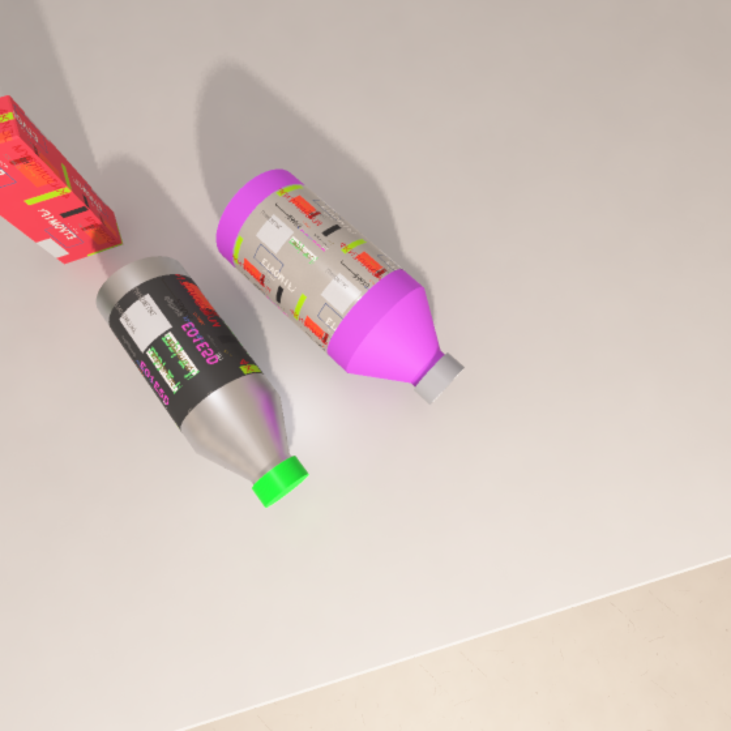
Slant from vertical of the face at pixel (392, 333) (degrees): 54°
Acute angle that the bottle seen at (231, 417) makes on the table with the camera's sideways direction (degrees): 52°
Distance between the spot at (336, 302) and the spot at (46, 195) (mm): 180 mm
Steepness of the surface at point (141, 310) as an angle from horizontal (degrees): 7°
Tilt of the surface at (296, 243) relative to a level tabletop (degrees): 11°
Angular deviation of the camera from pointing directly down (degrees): 15°
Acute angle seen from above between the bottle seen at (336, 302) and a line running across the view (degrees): 44°
